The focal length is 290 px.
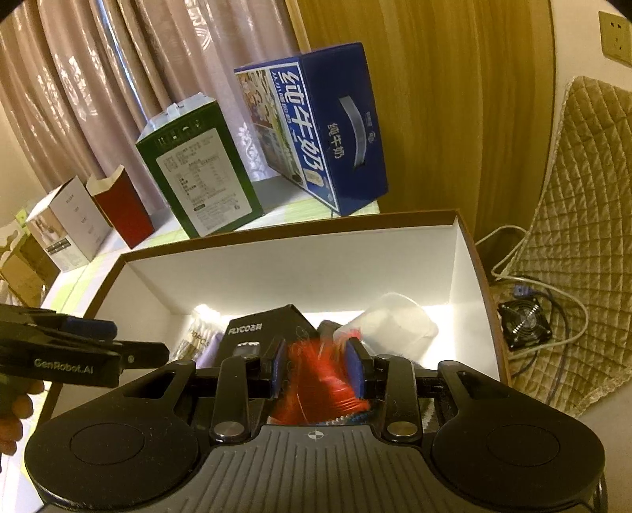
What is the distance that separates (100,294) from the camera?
0.835ft

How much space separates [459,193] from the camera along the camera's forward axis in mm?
588

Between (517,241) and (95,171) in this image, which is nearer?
(517,241)

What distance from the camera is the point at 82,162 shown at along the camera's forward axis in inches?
46.93

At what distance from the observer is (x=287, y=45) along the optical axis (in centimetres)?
96.7

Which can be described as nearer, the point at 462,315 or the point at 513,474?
the point at 513,474

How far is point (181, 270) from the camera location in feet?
0.944

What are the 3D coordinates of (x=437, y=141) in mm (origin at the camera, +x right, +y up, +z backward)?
(240, 259, -501)

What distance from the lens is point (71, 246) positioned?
516 mm

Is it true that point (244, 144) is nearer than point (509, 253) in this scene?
No

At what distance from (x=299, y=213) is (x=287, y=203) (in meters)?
0.044

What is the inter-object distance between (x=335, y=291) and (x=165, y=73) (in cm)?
136.8

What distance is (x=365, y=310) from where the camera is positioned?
0.293 m

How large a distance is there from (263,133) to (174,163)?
207 mm

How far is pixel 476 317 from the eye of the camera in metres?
0.170

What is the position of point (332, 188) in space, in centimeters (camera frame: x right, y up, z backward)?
(2.4, 11.4, -38.6)

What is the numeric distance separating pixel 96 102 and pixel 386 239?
5.428 ft

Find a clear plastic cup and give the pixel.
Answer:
(389, 322)
